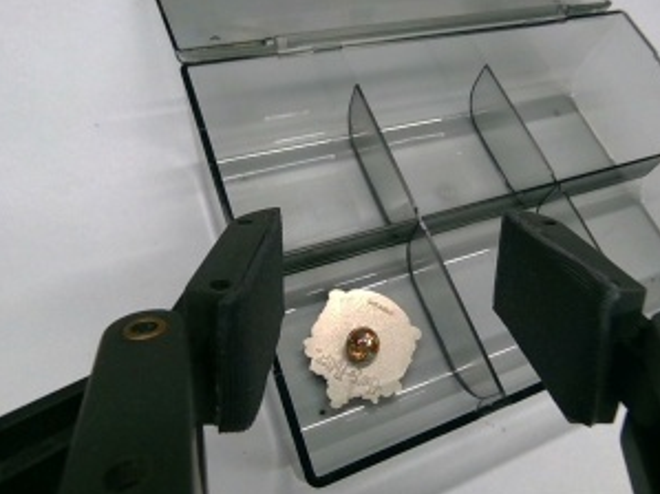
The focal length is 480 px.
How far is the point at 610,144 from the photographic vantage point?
212 mm

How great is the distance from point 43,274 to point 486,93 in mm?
177

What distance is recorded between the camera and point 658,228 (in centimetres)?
19.9

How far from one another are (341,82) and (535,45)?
0.278 feet

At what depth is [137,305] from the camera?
0.517 ft

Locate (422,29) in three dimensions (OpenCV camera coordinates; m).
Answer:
(0.034, -0.079, 0.171)

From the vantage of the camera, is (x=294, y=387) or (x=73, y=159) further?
(x=73, y=159)

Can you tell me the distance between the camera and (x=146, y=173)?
0.178m

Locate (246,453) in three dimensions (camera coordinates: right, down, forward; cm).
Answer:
(-2.5, 6.1, 14.4)

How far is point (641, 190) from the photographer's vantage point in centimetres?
20.3

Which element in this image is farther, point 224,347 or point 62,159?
point 62,159

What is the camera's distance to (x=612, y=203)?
201mm

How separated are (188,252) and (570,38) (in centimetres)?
17.9

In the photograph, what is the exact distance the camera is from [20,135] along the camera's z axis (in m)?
0.178

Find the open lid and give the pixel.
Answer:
(365, 5)

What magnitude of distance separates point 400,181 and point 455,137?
0.191 feet

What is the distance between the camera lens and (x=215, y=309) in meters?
0.067

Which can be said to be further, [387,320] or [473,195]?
[473,195]
